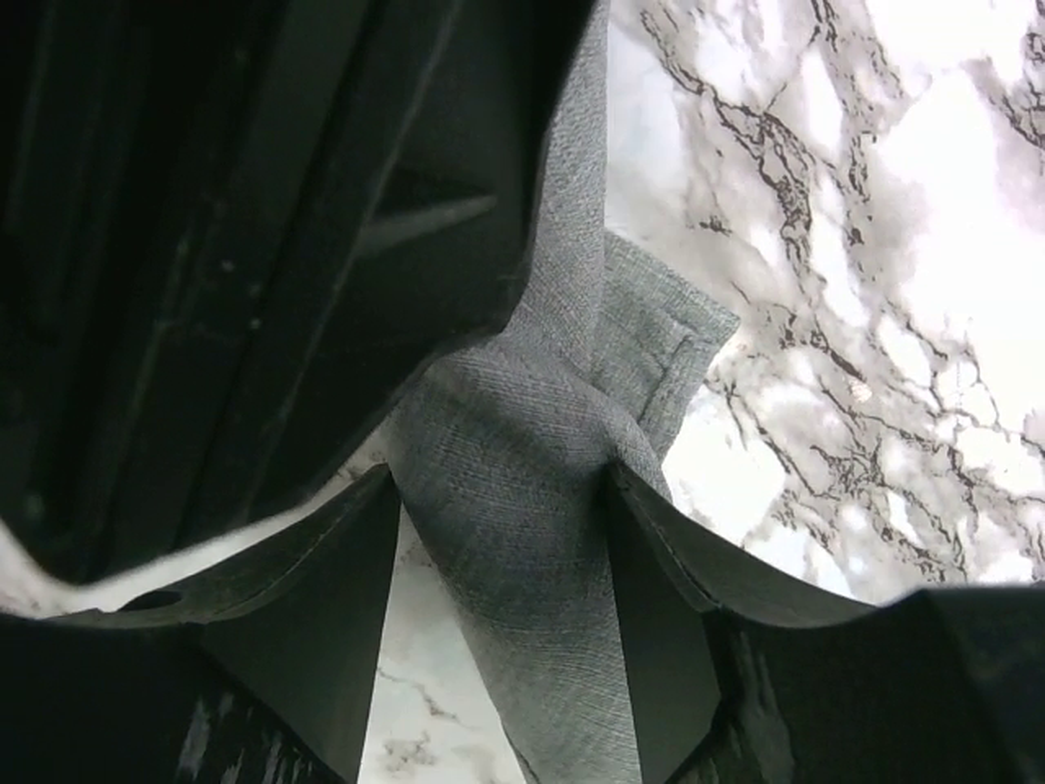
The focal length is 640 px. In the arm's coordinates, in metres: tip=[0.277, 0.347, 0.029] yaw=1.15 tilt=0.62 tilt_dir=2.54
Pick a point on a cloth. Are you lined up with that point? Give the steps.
Cloth: pixel (506, 433)
Spot straight below the gripper: (500, 480)
Error right in the picture ≈ 0.000 m
Error up in the picture ≈ 0.014 m
Picture right, in the arm's axes = (cos(yaw), sin(yaw)) = (cos(1.15), sin(1.15)) = (0.408, 0.913)
Picture up, in the arm's axes = (-sin(yaw), cos(yaw)) = (-0.913, 0.408)
Move = error right × picture right + error up × picture up = 0.000 × (0.408, 0.913) + 0.014 × (-0.913, 0.408) = (-0.013, 0.006) m
Target = tip + move = (0.277, 0.347) + (-0.013, 0.006) = (0.264, 0.353) m
Length of the move = √((-0.013)² + 0.006²) = 0.014 m
Lined up (within 0.02 m)? 0.014 < 0.02, so yes
